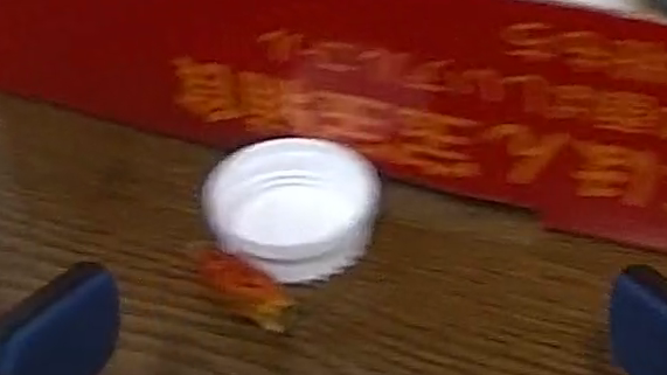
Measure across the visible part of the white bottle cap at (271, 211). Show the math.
Real size ≈ 4.4 cm
Opposite edges: (202, 211), (380, 211)
Apparent size = 380 - 202 = 178 px
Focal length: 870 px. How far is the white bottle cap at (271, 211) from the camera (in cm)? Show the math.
Depth = focal length · real size / apparent size = 870 · 4.4 / 178 = 21.5 cm
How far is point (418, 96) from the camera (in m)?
0.215
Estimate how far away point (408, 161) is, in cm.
22.9
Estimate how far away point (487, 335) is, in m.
0.199
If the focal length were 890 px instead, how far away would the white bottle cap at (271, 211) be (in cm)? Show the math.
Depth = focal length · real size / apparent size = 890 · 4.4 / 178 = 22.0 cm
